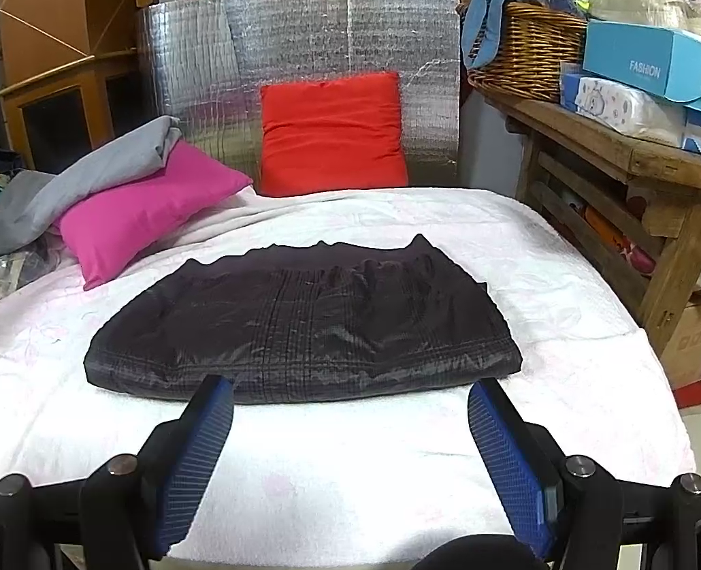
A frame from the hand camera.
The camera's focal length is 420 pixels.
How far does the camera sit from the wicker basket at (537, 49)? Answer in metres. 0.706 metres.
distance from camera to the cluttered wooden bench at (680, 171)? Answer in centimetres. 45.3 centimetres.
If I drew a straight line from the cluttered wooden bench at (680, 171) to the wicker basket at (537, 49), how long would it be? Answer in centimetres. 42.0 centimetres.
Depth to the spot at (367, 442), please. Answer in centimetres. 41.9 centimetres.
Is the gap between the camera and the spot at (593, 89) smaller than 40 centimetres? No.
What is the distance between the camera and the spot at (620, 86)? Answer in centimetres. 50.5 centimetres.
